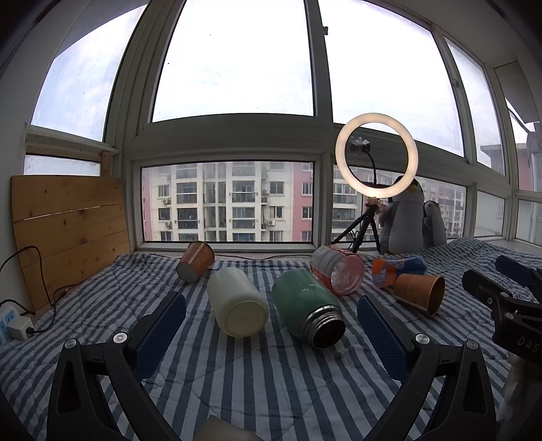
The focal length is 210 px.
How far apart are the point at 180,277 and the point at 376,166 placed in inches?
26.39

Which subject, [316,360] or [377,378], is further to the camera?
[316,360]

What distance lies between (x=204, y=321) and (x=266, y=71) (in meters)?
0.768

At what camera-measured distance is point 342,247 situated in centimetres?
69.9

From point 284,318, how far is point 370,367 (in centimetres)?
13.2

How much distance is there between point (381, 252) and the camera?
659mm

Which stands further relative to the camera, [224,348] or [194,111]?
[194,111]

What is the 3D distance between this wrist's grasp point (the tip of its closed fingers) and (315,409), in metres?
0.136

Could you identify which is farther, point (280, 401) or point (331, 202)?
point (331, 202)

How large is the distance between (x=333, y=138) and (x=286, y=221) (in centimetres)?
32.9

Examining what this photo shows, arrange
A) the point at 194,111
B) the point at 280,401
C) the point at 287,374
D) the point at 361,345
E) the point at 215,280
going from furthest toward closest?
1. the point at 194,111
2. the point at 215,280
3. the point at 361,345
4. the point at 287,374
5. the point at 280,401

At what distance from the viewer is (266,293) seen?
1.257 ft

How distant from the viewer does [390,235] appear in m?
0.640

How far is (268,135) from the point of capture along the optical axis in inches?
23.74

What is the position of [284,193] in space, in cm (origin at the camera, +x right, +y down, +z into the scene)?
(4.1, -12.9, 70.7)

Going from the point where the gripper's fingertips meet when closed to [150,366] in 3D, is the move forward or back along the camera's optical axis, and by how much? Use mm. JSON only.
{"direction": "back", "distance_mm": 68}

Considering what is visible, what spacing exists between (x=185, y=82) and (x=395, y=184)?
78.5cm

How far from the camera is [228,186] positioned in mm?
689

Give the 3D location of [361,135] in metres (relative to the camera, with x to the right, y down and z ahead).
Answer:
(0.300, -0.322, 0.599)

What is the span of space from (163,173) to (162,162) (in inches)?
1.91

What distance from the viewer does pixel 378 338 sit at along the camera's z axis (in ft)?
0.262

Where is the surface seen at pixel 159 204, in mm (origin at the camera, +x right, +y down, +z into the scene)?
(-410, -98, 681)

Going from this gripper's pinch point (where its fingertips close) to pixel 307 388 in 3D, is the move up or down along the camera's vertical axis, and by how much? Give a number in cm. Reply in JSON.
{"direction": "down", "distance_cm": 12.4}

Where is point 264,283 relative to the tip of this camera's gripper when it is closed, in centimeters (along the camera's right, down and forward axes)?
(-1.5, 7.3, 29.5)

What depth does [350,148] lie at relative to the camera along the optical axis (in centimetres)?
59.2

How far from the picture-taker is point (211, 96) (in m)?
0.588

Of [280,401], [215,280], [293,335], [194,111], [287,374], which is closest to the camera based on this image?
[280,401]
